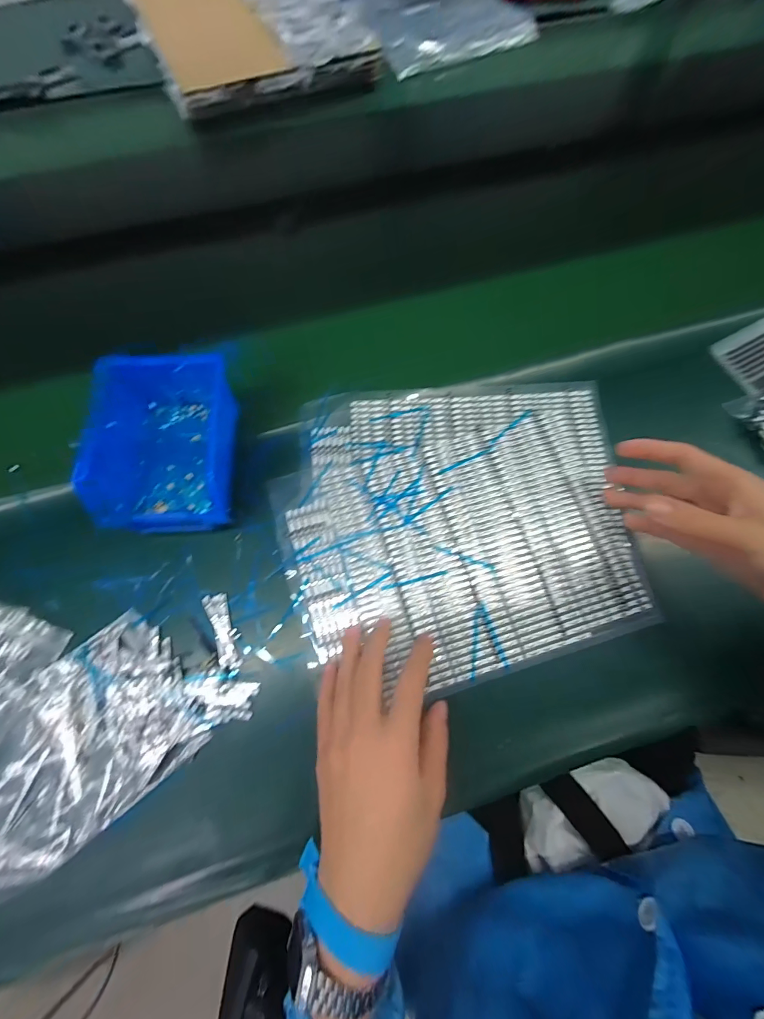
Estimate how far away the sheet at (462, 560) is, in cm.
37.9
